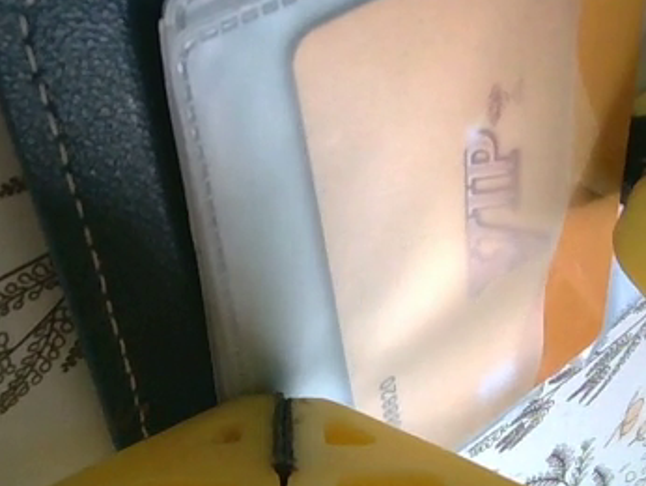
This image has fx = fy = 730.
The surface at 450,270 has a depth from the camera of 101 mm.
Comparing the surface at 112,92 and the surface at 308,290, the more distant object is the surface at 308,290.
The camera's distance to the surface at 331,273 comes out to 86 mm.
Between the surface at 337,55 and the surface at 389,389, the greater distance from the camera belongs to the surface at 389,389.
The camera's distance to the surface at 55,436 comes out to 82 mm.
Measured point to point, the surface at 450,270 and the surface at 389,389 are 20 mm apart.
